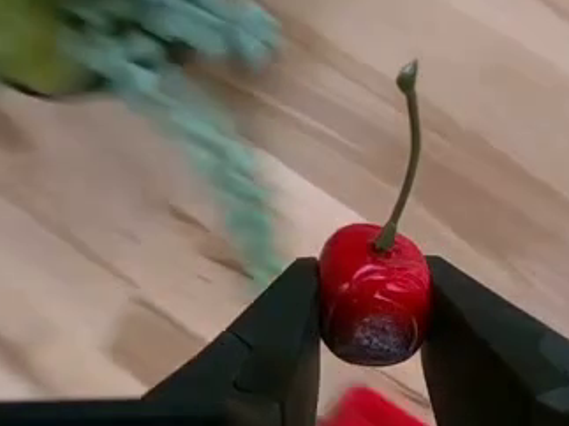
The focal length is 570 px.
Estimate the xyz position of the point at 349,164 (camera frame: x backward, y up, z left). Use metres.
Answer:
(-0.232, 0.020, -0.027)

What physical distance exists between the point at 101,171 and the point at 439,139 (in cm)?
15.6

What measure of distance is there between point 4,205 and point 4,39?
0.134 metres

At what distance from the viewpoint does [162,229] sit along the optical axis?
0.268m

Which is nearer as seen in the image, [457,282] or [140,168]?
[457,282]

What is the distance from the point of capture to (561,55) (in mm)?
197

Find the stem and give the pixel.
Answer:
[414,146]

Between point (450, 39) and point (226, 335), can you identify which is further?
point (450, 39)

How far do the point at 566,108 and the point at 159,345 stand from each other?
0.207 meters

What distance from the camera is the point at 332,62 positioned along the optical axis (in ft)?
0.742

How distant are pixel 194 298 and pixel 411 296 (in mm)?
190

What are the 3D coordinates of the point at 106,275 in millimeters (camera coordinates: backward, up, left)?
(-283, -30, 85)

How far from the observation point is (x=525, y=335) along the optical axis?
0.071 m

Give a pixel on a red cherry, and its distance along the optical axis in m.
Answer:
(374, 289), 0.090 m

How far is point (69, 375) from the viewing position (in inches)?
11.92

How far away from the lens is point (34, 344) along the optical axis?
1.006ft

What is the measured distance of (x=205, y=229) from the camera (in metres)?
0.260

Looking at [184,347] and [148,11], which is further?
[184,347]

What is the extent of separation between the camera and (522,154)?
208mm
